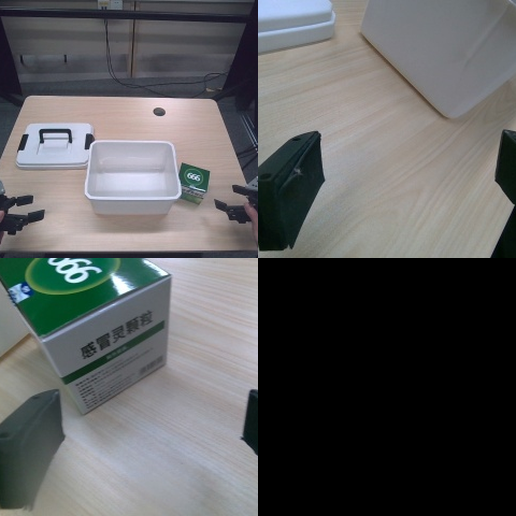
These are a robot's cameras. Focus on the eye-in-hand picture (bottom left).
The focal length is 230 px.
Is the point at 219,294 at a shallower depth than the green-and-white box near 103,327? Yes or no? No
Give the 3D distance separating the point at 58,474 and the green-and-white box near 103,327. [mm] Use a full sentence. distance from the point at 58,474 to the green-and-white box near 103,327 is roughly 93 mm
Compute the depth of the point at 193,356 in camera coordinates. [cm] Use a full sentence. The point at 193,356 lies at roughly 18.6 cm from the camera.
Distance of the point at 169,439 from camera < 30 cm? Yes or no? Yes
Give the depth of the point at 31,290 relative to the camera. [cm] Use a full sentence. Seen from the camera, the point at 31,290 lies at a depth of 12.3 cm.
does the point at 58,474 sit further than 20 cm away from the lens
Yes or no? No
